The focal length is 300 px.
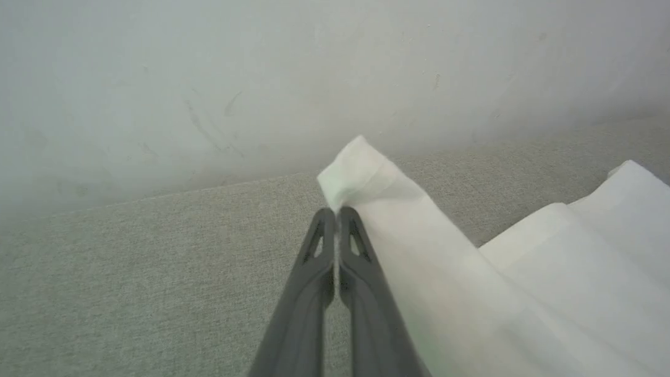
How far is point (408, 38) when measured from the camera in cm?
29.7

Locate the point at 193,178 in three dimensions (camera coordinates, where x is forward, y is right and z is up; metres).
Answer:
(0.368, -0.169, 0.012)

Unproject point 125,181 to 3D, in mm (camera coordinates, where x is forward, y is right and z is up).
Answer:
(352, -240, 8)

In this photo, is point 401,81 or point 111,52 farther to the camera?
point 401,81

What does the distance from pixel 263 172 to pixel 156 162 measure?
0.117 metres

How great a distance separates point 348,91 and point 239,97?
0.375ft

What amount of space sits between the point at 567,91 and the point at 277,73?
1.288 ft

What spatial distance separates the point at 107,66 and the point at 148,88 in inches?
1.37

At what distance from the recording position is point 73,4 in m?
0.218

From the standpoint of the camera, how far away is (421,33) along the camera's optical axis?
11.64 inches

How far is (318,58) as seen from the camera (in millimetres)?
294

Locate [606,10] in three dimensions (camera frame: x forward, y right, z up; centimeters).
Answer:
(31.2, 31.2, 20.5)

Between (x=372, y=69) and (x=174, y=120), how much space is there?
21.0 centimetres

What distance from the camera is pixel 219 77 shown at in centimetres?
28.6

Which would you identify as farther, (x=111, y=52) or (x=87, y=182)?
(x=87, y=182)

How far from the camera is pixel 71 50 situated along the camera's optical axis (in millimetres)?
241

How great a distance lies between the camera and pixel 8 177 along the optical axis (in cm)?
31.8

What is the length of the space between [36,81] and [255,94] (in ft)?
0.604

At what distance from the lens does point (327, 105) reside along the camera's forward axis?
1.101ft

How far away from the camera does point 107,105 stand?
0.926ft
